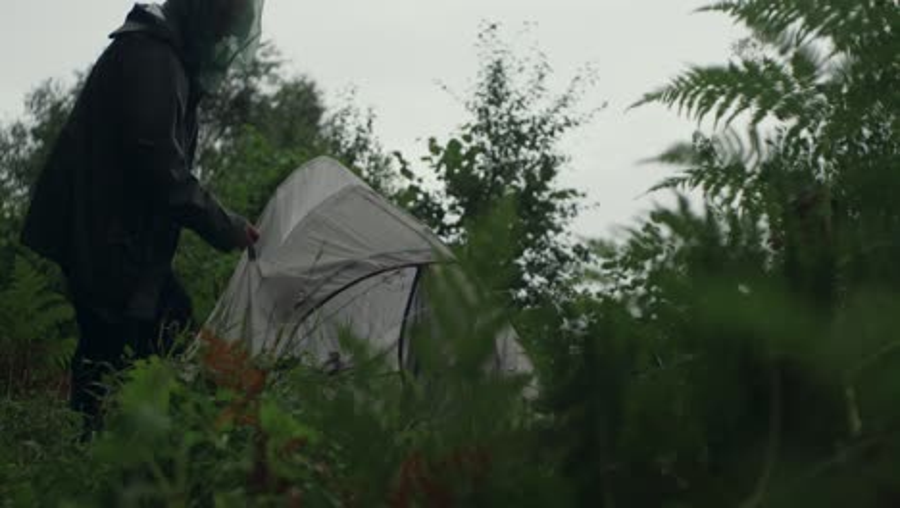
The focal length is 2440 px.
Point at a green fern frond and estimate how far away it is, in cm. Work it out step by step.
Position in the image: (741, 93)
Endpoints: (635, 104), (816, 91)
Apparent size = √((816 - 635)² + (104 - 91)²) = 181 px
Physical size ≈ 35.8 cm
Distance from the camera = focal length · physical size / apparent size = 2440 · 35.8 / 181 = 482.6 cm
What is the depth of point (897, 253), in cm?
392.1
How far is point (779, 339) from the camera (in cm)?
378.8
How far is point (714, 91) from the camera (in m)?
4.873
